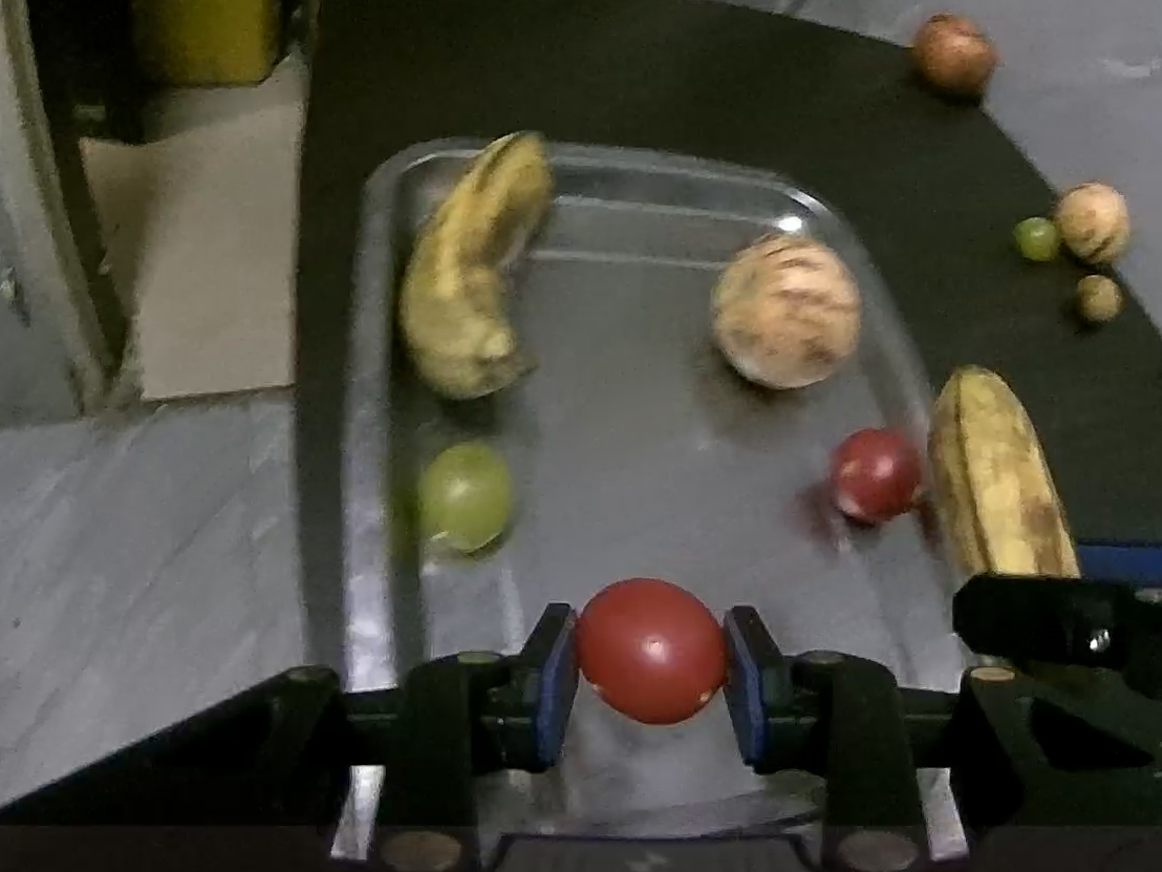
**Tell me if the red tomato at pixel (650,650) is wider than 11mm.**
Yes.

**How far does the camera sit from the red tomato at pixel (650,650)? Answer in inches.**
About 5.5in.

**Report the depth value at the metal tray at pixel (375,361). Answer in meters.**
About 0.221m.

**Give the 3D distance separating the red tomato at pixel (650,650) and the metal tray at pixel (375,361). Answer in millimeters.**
About 130mm.

